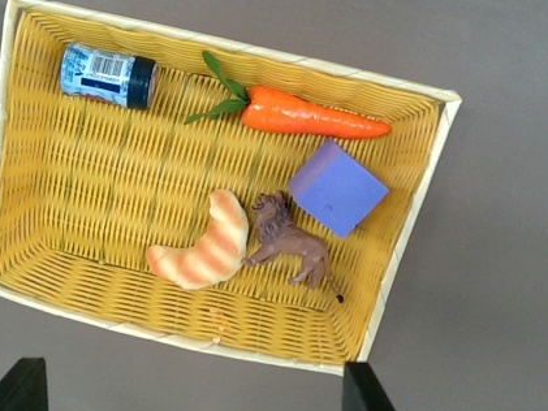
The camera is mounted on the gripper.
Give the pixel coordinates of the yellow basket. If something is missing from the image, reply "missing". (76, 202)
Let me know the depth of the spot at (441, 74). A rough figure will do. 19 inches
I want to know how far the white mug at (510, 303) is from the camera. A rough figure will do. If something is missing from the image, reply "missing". missing
